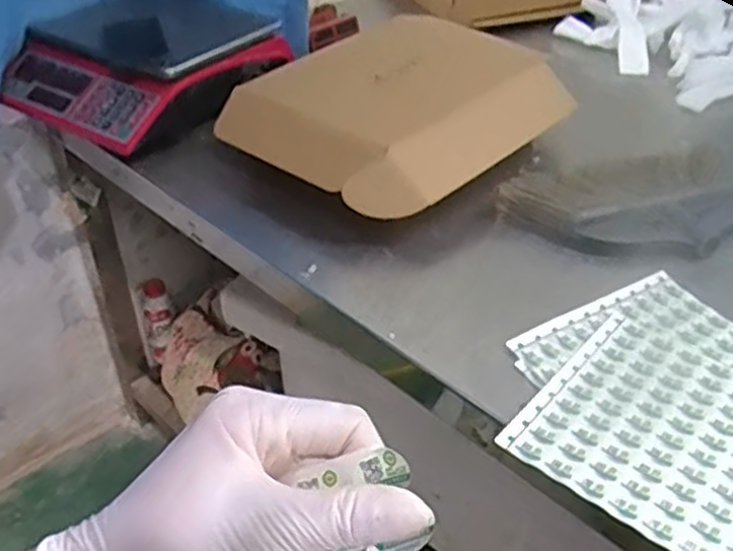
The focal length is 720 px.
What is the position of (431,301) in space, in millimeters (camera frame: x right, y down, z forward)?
(66, 27, 739)

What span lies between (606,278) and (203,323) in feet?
2.913

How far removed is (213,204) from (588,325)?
0.501m

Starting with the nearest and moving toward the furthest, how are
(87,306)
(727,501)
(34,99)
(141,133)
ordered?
(727,501)
(141,133)
(34,99)
(87,306)

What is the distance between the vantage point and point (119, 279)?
56.89 inches

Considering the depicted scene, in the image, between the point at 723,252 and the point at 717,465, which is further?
the point at 723,252

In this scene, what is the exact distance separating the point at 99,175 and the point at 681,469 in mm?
1090

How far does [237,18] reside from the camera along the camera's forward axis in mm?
1118

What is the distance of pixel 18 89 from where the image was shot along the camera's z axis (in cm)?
103.7

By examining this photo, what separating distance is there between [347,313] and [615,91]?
712 millimetres

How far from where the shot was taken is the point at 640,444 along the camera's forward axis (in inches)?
22.61

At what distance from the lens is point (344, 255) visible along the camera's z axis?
803mm

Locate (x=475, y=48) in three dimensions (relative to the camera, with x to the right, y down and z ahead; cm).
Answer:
(14.8, -30.7, 98.3)

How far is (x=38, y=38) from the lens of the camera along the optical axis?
41.52 inches

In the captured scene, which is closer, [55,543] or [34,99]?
[55,543]

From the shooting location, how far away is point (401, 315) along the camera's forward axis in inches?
28.29

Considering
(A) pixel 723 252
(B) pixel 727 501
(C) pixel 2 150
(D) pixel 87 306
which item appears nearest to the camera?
(B) pixel 727 501

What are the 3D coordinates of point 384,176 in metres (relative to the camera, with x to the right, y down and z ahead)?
(0.020, -0.110, 0.804)

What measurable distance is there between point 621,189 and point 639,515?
1.415 feet

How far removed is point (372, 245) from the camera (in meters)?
0.817

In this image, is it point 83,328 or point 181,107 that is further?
point 83,328

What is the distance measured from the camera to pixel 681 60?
1.194 meters

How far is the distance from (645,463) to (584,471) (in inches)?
1.99
